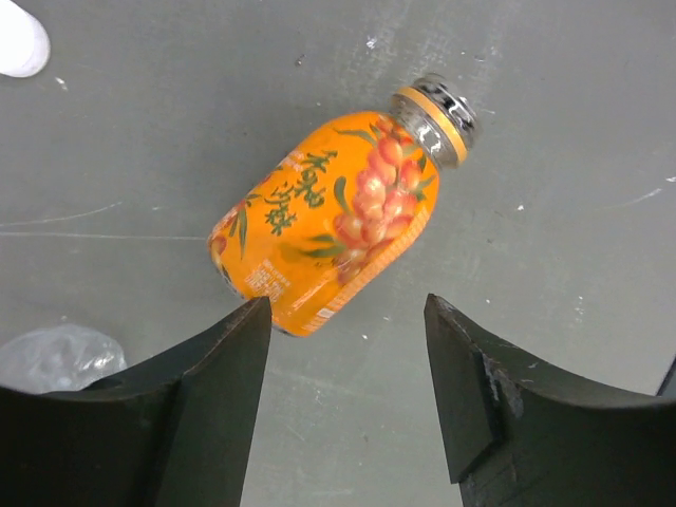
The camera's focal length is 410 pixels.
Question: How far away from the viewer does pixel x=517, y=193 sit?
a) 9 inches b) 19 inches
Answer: a

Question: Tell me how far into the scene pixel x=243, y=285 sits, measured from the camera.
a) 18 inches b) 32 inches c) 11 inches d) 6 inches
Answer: d

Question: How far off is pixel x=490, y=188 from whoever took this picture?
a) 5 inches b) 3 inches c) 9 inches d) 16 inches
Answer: c

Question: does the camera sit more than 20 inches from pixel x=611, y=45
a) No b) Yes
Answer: a

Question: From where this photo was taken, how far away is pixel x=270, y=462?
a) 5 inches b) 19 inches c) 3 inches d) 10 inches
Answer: d

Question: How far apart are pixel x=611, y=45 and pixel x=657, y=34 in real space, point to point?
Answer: 1 inch

